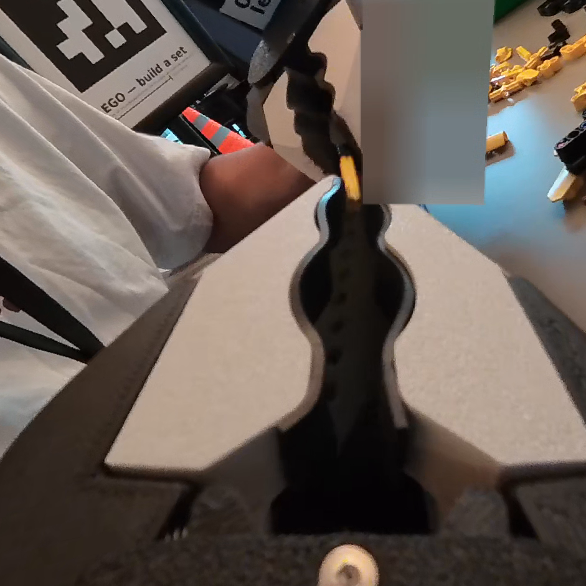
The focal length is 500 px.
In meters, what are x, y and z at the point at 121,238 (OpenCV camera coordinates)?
(-0.131, -0.048, 0.412)

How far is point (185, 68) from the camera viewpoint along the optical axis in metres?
0.698

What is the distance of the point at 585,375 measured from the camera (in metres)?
0.072

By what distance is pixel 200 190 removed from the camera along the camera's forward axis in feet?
1.625

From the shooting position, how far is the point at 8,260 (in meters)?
0.319

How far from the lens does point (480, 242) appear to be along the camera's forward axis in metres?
0.267

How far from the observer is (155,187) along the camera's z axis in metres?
0.474

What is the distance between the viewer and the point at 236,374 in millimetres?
80

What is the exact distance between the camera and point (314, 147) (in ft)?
0.611

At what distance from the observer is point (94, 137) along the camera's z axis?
43.9cm
